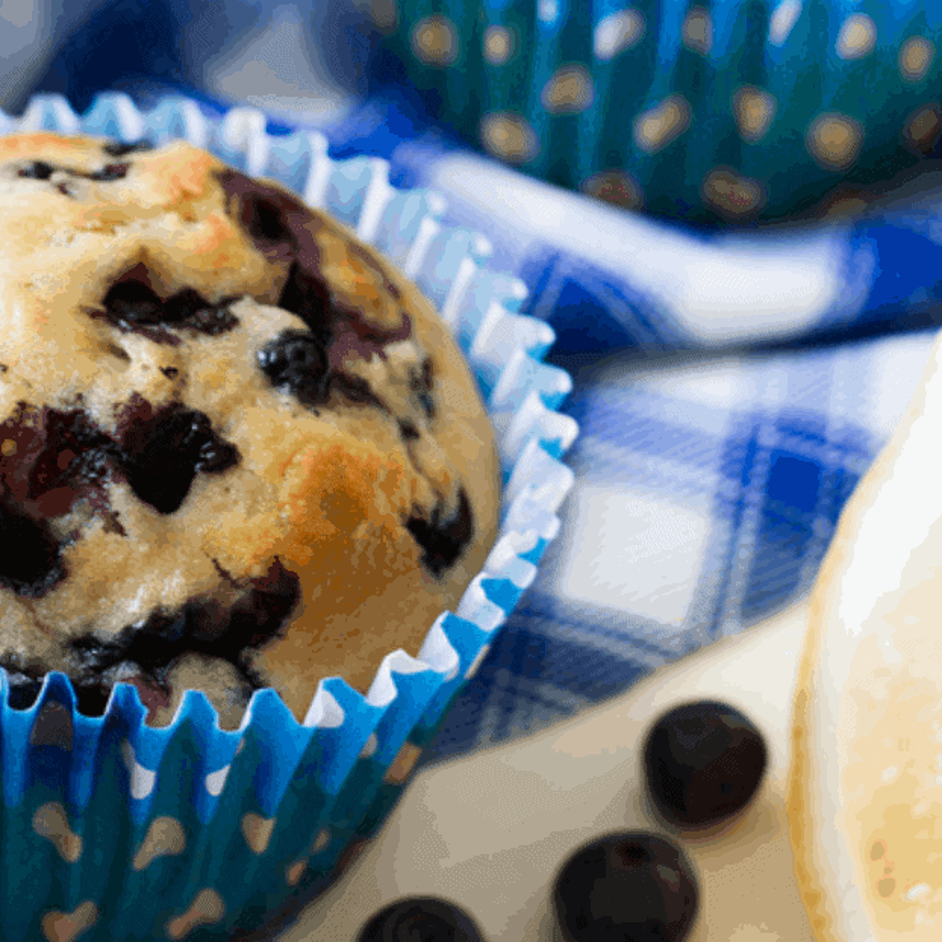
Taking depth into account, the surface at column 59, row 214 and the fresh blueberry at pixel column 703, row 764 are 7 cm apart.
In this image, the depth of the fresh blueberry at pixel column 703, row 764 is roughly 20 cm.
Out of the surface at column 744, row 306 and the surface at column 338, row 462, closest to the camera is the surface at column 338, row 462.
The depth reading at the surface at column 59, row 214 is 19 cm.
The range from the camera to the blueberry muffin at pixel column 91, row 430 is 18 cm.
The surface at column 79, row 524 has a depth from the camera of 17 cm.
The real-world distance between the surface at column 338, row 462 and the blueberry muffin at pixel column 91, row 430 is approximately 2 cm.
